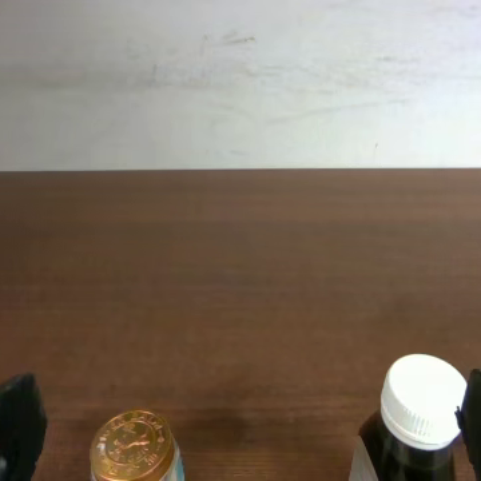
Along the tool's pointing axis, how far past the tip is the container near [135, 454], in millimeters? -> 66 millimeters
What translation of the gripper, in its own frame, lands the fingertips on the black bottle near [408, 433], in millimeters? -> Right: 56 millimeters / down: 59 millimeters / forward: 39 millimeters
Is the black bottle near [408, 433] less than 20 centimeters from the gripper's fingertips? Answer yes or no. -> Yes
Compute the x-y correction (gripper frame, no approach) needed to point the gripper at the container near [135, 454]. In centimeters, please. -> Left: 5.6 centimeters / down: 10.5 centimeters
